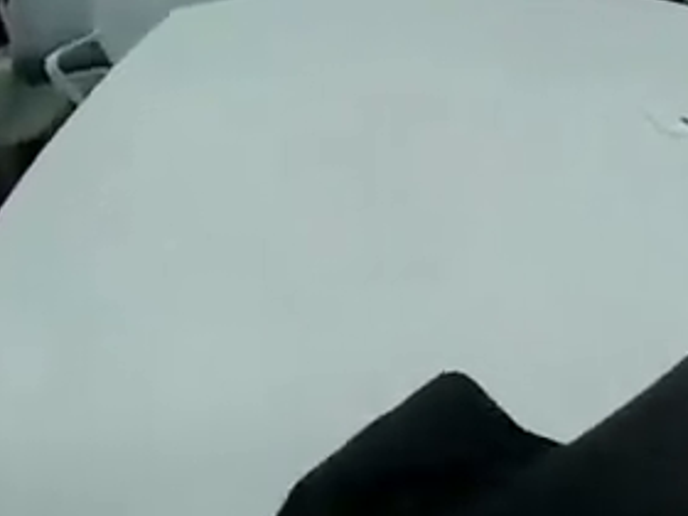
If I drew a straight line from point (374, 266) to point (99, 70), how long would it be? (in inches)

70.2 inches

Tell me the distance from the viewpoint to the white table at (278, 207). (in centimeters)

25.1 centimeters

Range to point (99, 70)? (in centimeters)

161.4 centimeters

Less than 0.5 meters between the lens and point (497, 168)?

yep

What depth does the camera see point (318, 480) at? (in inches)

4.8 inches

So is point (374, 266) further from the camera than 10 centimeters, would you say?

yep

